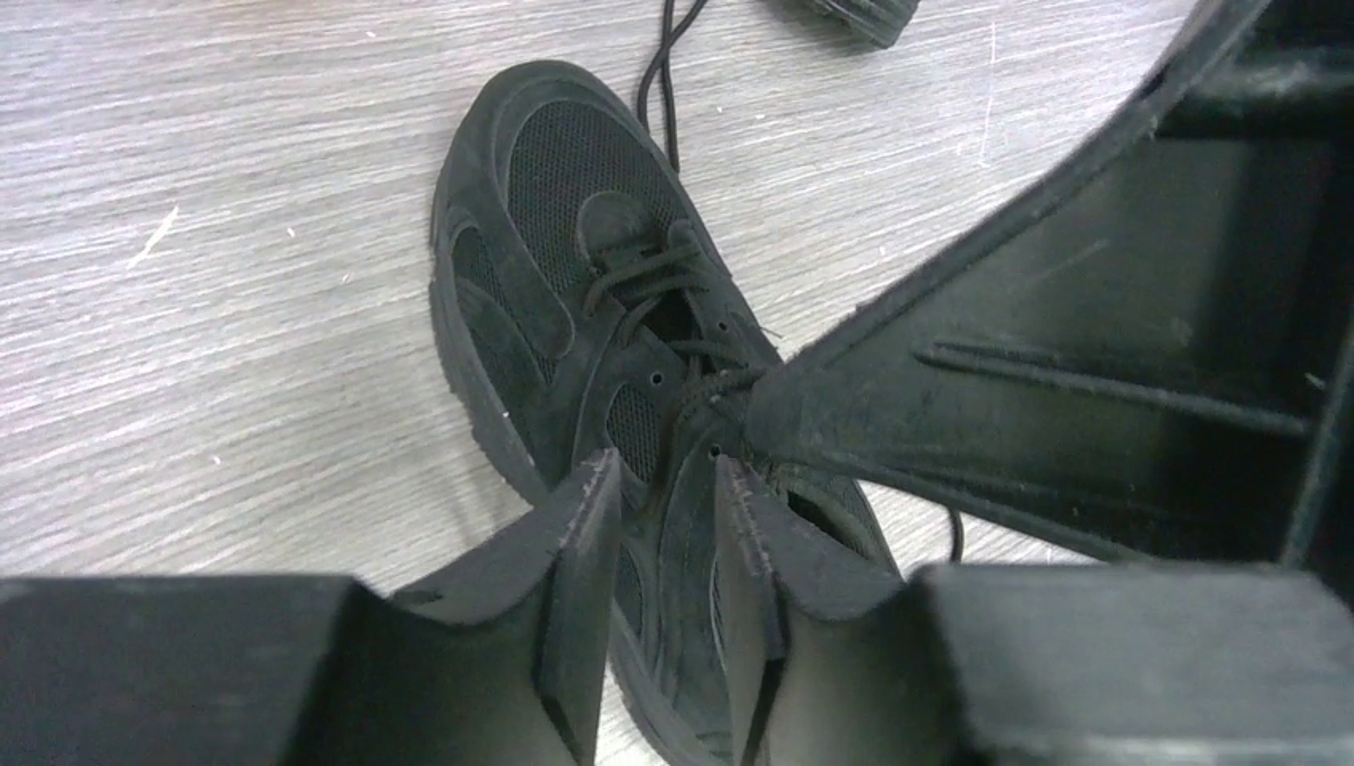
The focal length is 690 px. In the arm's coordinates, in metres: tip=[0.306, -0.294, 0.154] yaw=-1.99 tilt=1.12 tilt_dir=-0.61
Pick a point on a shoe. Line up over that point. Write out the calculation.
Shoe: at (604, 347)
Going straight down, the gripper lands at: (539, 498)
Gap right in the image ≈ 0.005 m
Gap up in the image ≈ 0.044 m
Image right, in the arm's axes = (cos(yaw), sin(yaw)) = (cos(-1.99), sin(-1.99)) = (-0.407, -0.913)
Image up, in the arm's axes = (-sin(yaw), cos(yaw)) = (0.913, -0.407)
Move = gap right × image right + gap up × image up = 0.005 × (-0.407, -0.913) + 0.044 × (0.913, -0.407) = (0.038, -0.022) m
Target = tip + move = (0.306, -0.294) + (0.038, -0.022) = (0.344, -0.316) m
Distance to move = √(0.038² + (-0.022)²) = 0.044 m
Lined up before moving (within 0.02 m)? 0.044 ≥ 0.02, so no
